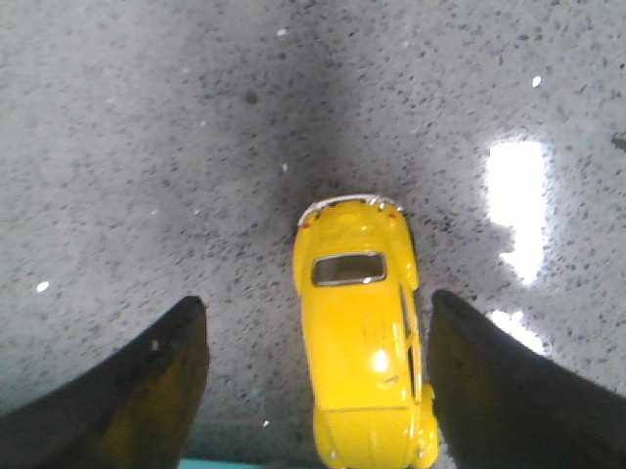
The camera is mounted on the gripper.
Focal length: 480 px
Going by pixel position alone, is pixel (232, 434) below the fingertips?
Yes.
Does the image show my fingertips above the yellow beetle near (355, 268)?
No.
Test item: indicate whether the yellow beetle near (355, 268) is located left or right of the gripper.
Right.
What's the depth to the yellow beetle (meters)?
0.162 m.
